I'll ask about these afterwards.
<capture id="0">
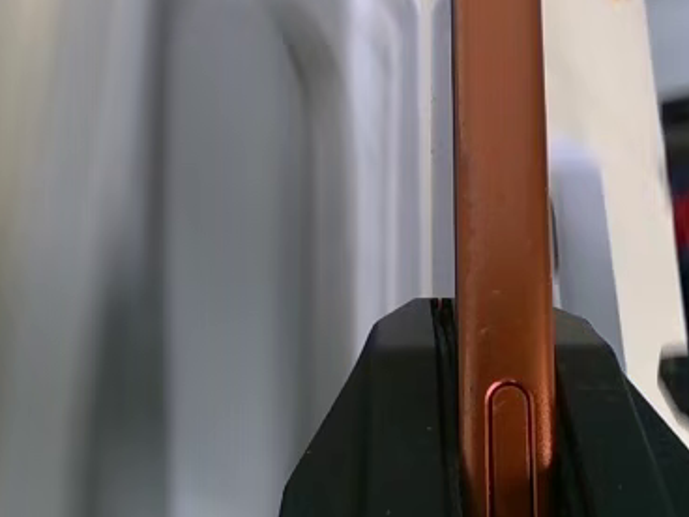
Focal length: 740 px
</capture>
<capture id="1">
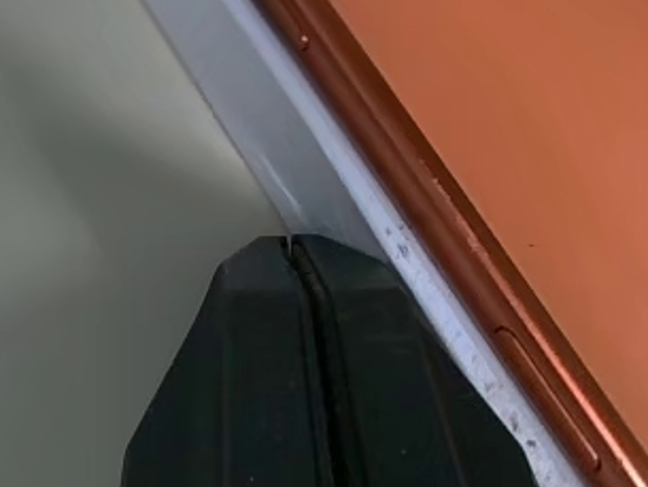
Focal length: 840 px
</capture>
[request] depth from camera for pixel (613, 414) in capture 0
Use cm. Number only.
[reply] 6.7
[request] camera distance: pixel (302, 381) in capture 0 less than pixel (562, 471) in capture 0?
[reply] Nope
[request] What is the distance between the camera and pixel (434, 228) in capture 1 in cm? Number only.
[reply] 9.1
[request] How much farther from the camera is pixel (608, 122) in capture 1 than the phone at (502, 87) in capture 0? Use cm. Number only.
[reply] 2.8
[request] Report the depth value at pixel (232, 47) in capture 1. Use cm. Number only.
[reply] 9.7
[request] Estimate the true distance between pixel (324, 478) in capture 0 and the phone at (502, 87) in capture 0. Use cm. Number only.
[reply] 4.1
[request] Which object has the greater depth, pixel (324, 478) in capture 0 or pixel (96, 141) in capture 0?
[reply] pixel (96, 141) in capture 0
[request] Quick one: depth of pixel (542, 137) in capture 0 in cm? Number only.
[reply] 7.1
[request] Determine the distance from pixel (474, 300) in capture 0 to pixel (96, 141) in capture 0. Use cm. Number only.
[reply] 9.0
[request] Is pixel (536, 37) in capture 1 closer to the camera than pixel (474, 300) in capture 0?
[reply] Nope
